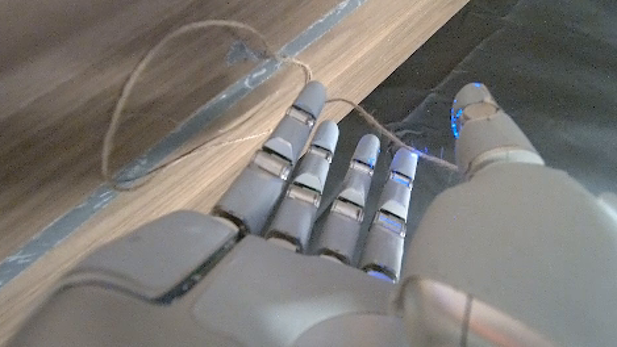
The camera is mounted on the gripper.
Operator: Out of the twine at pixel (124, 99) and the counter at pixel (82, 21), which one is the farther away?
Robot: the twine
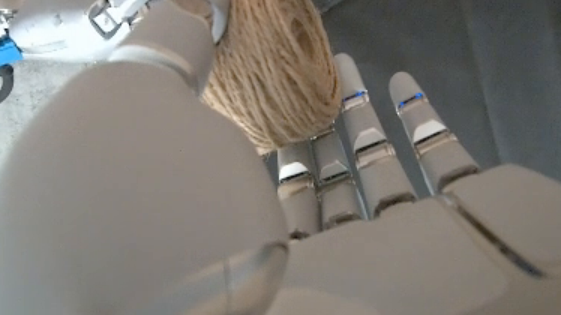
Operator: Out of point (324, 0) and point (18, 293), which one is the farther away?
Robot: point (324, 0)
